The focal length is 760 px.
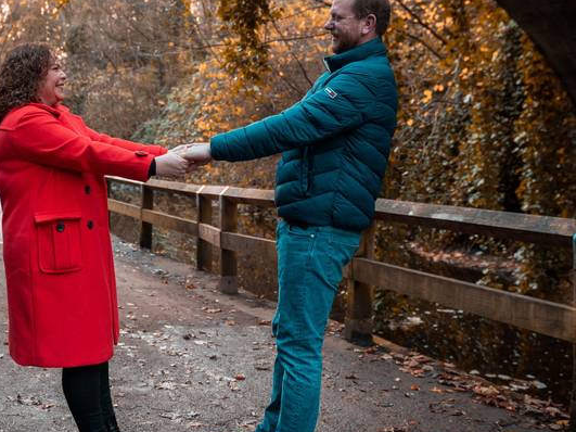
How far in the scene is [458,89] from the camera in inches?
448

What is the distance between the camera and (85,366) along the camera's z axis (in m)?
3.08

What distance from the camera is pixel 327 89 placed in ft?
9.90

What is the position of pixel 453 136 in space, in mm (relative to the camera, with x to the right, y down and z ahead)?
(2750, -1346, 13032)

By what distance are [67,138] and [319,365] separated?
1369 millimetres

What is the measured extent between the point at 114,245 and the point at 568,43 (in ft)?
19.6

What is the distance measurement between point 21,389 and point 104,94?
15547 mm

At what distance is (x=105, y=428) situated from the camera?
3.32 meters

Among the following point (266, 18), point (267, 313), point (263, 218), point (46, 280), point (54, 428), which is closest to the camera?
point (46, 280)

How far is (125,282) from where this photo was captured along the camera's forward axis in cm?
772

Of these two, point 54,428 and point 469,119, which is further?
point 469,119

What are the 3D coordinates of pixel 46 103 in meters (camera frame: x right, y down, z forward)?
(-1.02, -0.47, 3.10)

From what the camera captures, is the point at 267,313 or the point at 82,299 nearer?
the point at 82,299

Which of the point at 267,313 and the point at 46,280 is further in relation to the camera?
the point at 267,313

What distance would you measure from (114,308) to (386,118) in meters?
1.41

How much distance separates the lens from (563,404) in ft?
20.4

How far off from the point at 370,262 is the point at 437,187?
25.2 ft

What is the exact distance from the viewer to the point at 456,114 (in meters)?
13.1

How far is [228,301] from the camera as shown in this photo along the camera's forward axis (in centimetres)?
719

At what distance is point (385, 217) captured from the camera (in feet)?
17.9

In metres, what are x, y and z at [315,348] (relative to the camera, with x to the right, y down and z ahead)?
(0.10, 0.53, 3.15)

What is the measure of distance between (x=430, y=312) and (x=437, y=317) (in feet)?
0.82

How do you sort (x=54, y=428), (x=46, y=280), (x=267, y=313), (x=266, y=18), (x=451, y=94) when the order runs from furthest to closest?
1. (x=451, y=94)
2. (x=266, y=18)
3. (x=267, y=313)
4. (x=54, y=428)
5. (x=46, y=280)
